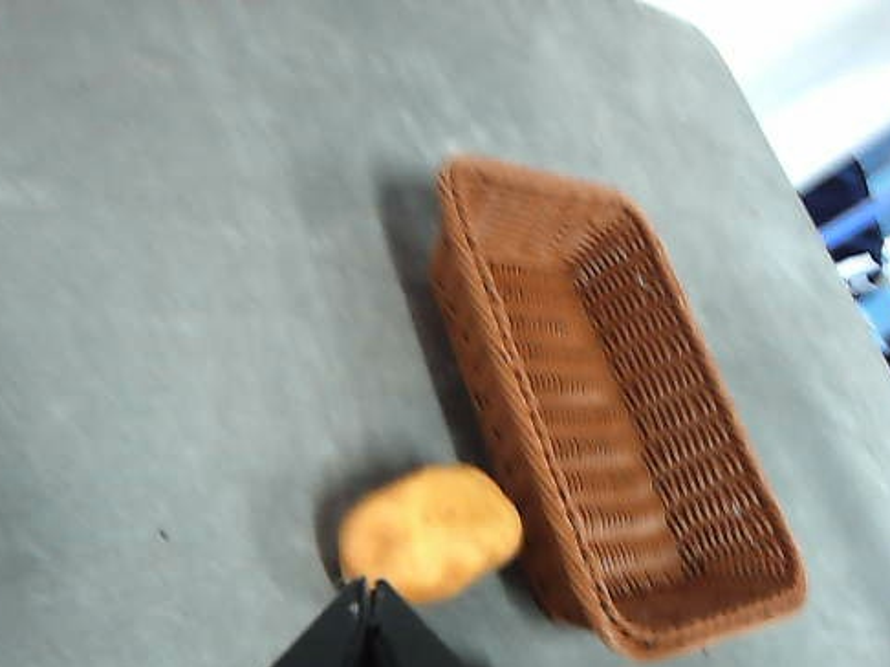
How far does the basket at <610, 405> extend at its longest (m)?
0.284
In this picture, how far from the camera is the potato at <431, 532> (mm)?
349
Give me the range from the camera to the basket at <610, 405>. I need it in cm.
54.1
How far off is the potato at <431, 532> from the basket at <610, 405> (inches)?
9.5
